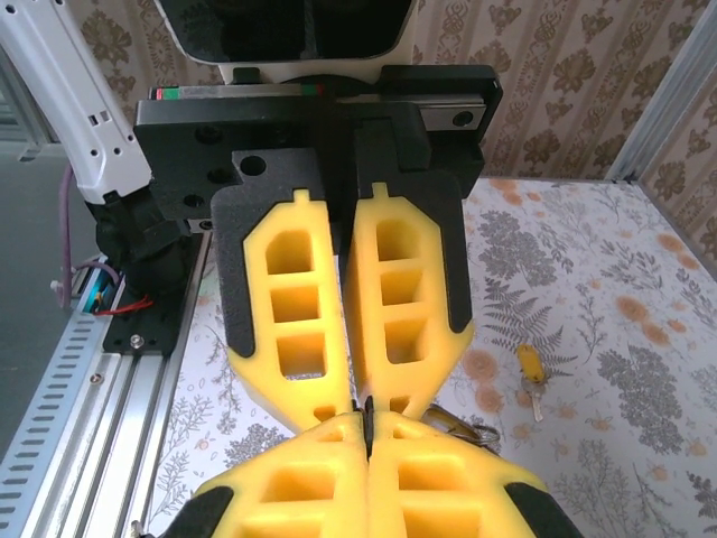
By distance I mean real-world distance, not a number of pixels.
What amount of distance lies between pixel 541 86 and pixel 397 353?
735 millimetres

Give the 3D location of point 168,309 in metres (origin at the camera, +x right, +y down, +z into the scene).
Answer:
(-0.216, 0.046, 0.486)

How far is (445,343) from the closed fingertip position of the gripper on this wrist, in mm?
28

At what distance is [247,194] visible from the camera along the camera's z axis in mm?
103

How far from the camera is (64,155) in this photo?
0.68 meters

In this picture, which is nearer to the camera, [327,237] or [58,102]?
[327,237]

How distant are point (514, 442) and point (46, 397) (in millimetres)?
457

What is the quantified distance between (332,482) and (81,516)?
15.71 inches

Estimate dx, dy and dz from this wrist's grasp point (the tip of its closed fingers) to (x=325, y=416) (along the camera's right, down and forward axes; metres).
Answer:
(-0.009, -0.002, 0.005)

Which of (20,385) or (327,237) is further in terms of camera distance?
(20,385)

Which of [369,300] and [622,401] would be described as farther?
[622,401]

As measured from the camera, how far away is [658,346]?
1.719 feet

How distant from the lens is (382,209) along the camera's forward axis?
4.19 inches

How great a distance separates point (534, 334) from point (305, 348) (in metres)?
0.48

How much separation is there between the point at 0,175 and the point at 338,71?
2.400ft

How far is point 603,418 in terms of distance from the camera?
17.86 inches

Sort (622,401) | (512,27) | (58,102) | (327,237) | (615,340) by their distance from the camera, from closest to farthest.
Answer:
1. (327,237)
2. (58,102)
3. (622,401)
4. (615,340)
5. (512,27)

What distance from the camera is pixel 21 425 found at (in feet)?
1.30

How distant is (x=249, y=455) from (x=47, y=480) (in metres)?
0.17

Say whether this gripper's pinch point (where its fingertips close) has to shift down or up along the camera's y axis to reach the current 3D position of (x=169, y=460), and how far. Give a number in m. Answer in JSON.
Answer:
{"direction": "down", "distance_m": 0.136}

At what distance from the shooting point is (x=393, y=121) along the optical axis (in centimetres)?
11.5

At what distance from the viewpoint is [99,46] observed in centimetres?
61.5

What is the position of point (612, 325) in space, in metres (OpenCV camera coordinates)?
(0.312, 0.071, 0.541)

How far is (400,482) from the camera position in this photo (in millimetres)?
68

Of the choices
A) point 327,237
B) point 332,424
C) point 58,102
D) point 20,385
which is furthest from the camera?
point 20,385

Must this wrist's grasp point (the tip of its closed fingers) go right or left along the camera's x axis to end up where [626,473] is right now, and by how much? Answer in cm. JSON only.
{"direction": "right", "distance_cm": 25.4}

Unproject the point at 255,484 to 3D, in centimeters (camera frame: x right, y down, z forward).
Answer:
(-1.6, 3.2, 6.4)
